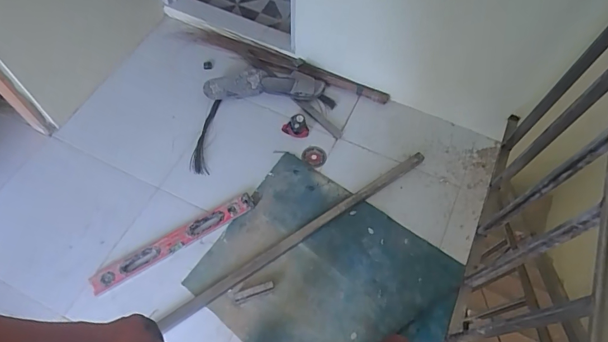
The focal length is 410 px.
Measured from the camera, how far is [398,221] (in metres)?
1.480

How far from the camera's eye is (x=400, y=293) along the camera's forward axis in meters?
1.348

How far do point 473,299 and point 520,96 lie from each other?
45.24 inches

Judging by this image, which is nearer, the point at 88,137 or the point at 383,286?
the point at 383,286

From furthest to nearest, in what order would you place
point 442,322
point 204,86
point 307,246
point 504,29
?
point 204,86, point 307,246, point 442,322, point 504,29

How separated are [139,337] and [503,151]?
4.467ft

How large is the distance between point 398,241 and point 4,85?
141.1 centimetres

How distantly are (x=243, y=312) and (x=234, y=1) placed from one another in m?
1.340

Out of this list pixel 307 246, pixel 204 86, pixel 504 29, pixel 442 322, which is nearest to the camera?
pixel 504 29

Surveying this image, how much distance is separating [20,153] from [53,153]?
0.157m

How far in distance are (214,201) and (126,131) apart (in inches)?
23.14

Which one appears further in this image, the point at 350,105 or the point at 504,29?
the point at 350,105

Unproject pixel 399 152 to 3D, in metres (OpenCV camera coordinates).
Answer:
(0.377, -0.072, 1.608)

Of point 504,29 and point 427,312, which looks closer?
point 504,29

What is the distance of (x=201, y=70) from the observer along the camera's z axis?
1.801 meters

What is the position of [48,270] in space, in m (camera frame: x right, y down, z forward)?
(-0.881, 0.343, 1.410)

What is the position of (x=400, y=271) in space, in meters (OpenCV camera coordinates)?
(0.328, 0.344, 1.391)

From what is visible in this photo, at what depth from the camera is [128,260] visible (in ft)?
4.460

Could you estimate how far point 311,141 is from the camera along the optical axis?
164.7 centimetres

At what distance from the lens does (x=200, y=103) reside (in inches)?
64.95

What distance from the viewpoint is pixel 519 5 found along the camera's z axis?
100.7 centimetres

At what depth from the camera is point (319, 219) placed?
1.398m

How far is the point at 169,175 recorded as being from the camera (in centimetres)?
151.7
